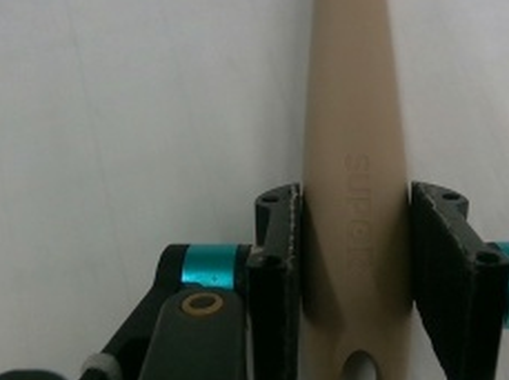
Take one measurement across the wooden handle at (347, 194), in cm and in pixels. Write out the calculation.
Actual size ≈ 1.9 cm
Edges: (305, 194), (405, 194)
Apparent size = 405 − 305 = 100 px
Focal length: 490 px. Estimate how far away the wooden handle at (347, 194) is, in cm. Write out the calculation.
Distance = focal length × actual size / apparent size = 490 × 1.9 / 100 = 9.3 cm
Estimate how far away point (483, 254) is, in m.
0.070
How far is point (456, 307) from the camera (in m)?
0.073
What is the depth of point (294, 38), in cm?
12.5
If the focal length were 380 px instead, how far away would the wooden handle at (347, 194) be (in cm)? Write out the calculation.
Distance = focal length × actual size / apparent size = 380 × 1.9 / 100 = 7.2 cm
